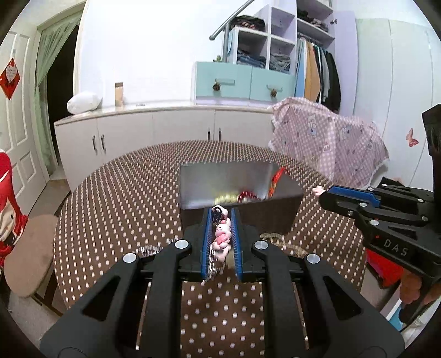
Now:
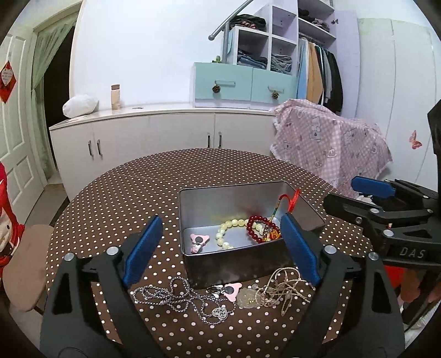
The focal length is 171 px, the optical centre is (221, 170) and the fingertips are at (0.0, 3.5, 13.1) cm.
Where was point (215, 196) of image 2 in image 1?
[211, 173]
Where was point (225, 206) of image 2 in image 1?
[219, 182]
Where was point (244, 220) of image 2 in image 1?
[236, 196]
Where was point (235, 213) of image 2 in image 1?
[228, 189]
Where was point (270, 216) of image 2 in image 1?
[260, 194]
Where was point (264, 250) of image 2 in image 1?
[248, 214]
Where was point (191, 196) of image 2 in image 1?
[190, 172]
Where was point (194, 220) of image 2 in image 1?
[192, 194]
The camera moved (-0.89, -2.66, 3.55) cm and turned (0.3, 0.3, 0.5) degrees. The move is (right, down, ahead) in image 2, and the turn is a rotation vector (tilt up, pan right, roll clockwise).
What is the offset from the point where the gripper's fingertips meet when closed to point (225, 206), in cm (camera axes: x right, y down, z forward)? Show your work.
In image 1: (219, 182)
Lens distortion: small
Without the rotation = (219, 182) rotated by (-0.3, -0.3, -0.5) degrees = (218, 183)
Shift in y = 183 - 206 = -23 px
Pixels from centre = 183 - 170 = 13 px
Depth = (focal length × move down - pixels from centre × move ahead) / shift = (171 × (-2.66) - 13 × 3.55) / (-23) = (-454.86 - 46.15) / (-23) = -501.01 / (-23) = 21.8 cm
Right of the camera = (x - centre x) × depth / focal length = (225 - 221) × 21.8 / 171 = 0.5 cm
Down from the camera = (y - centre y) × depth / focal length = (206 - 170) × 21.8 / 171 = 4.6 cm
Offset = (right, down, depth) - fingertips = (0.5, 4.6, 21.8) - (0.0, 3.5, 13.1) = (0.5, 1.1, 8.7) cm
Between the fingers? no
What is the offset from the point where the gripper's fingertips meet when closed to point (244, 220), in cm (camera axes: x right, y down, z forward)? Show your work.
In image 1: (236, 196)
Lens distortion: too large to triangulate
Depth ≈ 22.6 cm
Right of the camera ≈ 3.2 cm
Down from the camera ≈ 6.9 cm
Offset = (right, down, depth) - fingertips = (3.2, 6.9, 22.6) - (0.0, 3.5, 13.1) = (3.2, 3.4, 9.5) cm
Between the fingers? no
